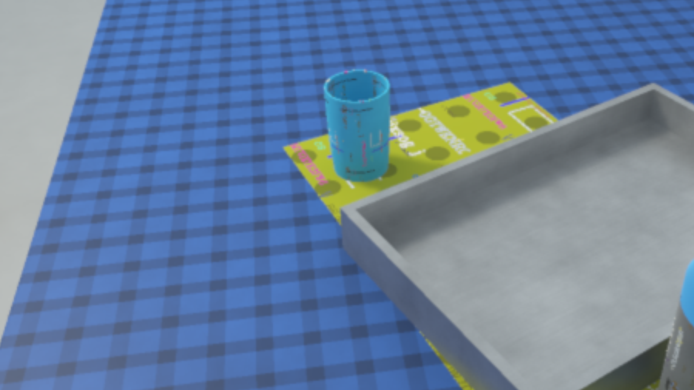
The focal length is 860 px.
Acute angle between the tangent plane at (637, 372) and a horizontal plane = 90°
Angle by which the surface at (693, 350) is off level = 90°
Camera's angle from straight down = 53°
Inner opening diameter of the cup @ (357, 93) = 5.1 centimetres
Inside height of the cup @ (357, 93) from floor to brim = 7.8 centimetres
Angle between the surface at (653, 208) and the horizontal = 0°
